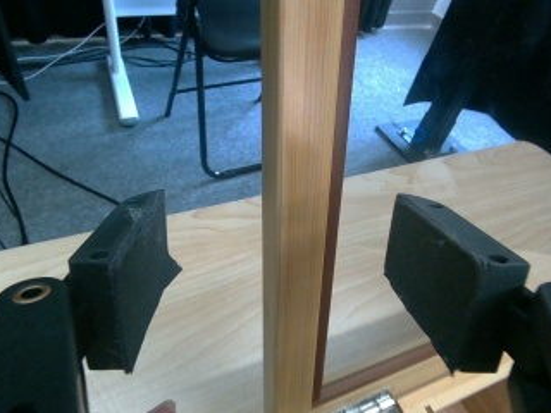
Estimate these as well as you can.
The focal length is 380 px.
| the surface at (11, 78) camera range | 113 cm |
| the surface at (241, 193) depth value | 120 cm |
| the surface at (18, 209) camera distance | 102 cm |
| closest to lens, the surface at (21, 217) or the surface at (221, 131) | the surface at (21, 217) |
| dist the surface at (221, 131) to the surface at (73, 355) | 139 cm |
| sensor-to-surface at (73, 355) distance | 5 cm |
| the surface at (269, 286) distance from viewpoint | 13 cm |
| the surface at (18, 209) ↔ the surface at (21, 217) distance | 4 cm |
